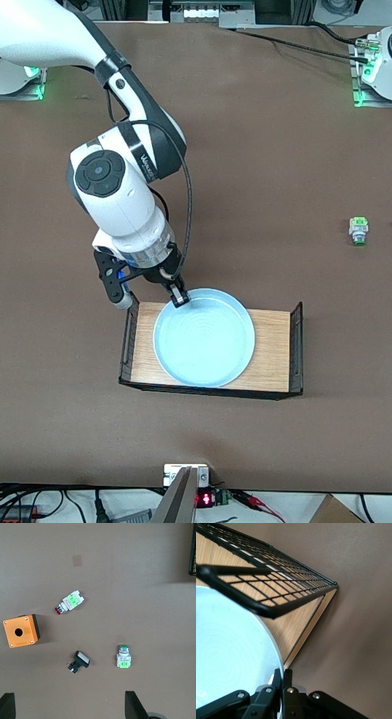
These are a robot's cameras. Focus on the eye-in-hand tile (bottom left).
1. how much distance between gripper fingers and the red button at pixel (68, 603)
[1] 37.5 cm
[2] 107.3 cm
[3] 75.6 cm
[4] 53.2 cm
1
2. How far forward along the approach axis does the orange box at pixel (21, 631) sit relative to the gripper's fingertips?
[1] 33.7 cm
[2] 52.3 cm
1
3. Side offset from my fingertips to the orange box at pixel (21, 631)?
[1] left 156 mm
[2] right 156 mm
1
